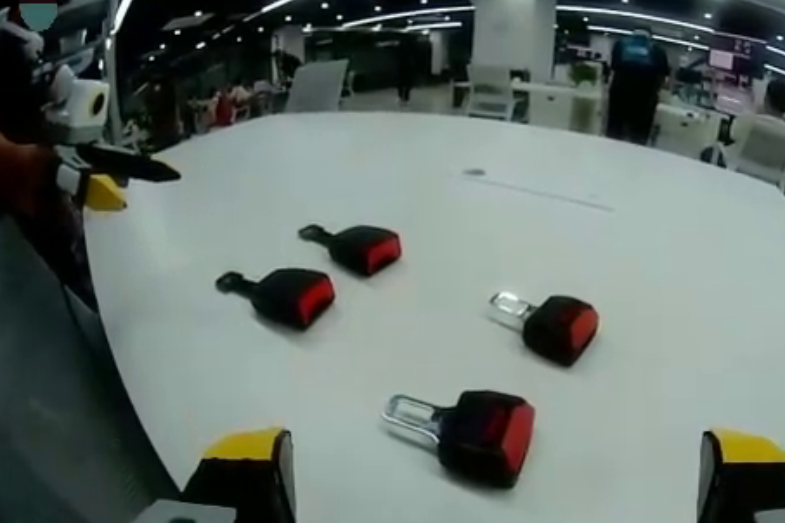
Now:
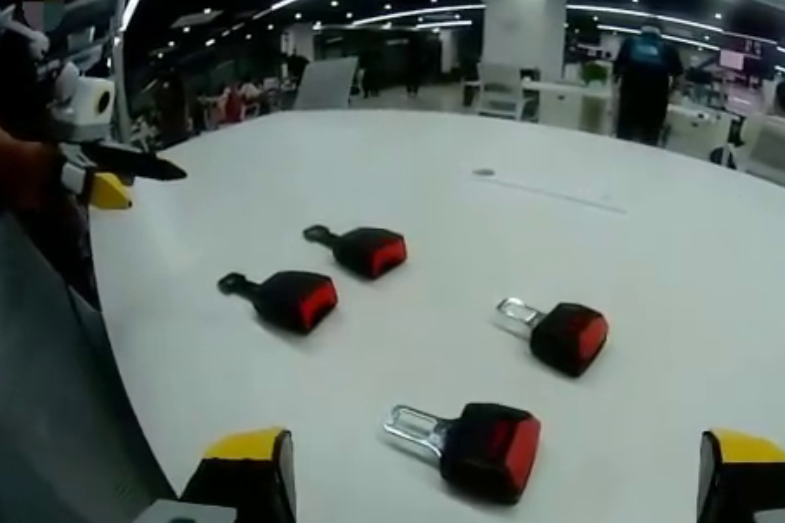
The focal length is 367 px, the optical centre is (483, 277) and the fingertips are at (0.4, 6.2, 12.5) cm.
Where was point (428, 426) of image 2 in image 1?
[426, 415]
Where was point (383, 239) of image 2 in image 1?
[378, 238]
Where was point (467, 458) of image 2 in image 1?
[464, 443]
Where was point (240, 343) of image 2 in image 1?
[237, 340]
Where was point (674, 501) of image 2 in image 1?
[673, 487]
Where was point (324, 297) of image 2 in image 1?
[322, 293]
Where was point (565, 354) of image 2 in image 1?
[557, 344]
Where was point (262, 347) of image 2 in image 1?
[260, 343]
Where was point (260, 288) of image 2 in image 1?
[258, 286]
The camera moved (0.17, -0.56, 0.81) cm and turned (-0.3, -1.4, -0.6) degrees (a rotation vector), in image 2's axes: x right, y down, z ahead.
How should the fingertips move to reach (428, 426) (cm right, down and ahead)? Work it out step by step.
Same point in image 1: (426, 415)
Lens distortion: too large to triangulate
Depth ≈ 21.0 cm
Right of the camera ≈ -3.3 cm
Down from the camera ≈ 9.2 cm
From the fingertips = (right, down, depth) - fingertips = (-3.3, 9.2, 21.0) - (0.4, 6.2, 12.5) = (-3.7, 3.0, 8.5) cm
Is that point where the fingertips would close? no
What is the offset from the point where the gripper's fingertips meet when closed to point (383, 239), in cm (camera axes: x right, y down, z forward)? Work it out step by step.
Same point in image 1: (378, 238)
Lens distortion: small
With the camera's turn undone = (378, 238) rotated by (0.3, 1.4, 0.6) degrees = (388, 235)
Parallax in x = 388 - 383 = 5 px, too small to triangulate
Depth ≈ 35.2 cm
Right of the camera ≈ -9.8 cm
Down from the camera ≈ -3.7 cm
From the fingertips = (right, down, depth) - fingertips = (-9.8, -3.7, 35.2) - (0.4, 6.2, 12.5) = (-10.2, -9.9, 22.7) cm
Is that point where the fingertips would close? no
